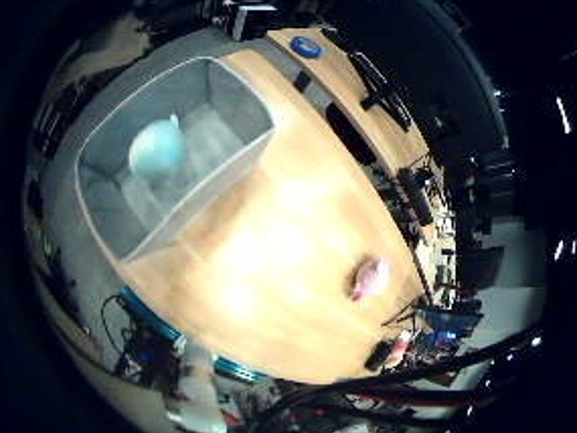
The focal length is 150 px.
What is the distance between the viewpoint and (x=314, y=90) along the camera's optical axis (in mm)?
1228

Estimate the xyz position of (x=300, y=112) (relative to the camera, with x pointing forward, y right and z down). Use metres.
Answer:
(0.413, 0.036, -0.330)

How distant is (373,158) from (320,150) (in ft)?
2.025

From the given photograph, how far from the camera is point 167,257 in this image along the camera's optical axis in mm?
293

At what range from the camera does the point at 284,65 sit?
1.135 m

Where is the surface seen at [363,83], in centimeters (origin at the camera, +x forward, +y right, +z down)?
(44.1, 31.3, -55.0)

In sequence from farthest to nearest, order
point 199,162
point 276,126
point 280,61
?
point 280,61
point 199,162
point 276,126

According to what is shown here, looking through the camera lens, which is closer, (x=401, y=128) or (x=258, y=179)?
(x=258, y=179)

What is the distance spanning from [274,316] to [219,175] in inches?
14.98

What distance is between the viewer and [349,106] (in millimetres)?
402

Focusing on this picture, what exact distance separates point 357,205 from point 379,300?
1.382ft

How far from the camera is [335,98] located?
39.4cm

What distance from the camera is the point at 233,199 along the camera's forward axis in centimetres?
35.0

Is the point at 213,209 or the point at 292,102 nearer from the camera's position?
the point at 213,209

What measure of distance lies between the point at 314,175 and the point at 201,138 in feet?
1.050

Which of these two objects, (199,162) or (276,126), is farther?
(199,162)

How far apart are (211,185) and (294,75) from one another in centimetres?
171.5

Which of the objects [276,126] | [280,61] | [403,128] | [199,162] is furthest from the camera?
[280,61]

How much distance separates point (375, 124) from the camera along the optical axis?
0.446 m

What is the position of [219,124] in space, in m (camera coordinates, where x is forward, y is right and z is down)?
(0.320, -0.178, -0.225)

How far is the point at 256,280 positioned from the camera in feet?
1.202

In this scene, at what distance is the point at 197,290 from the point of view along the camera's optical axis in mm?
316

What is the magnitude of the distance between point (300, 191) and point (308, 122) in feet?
0.762
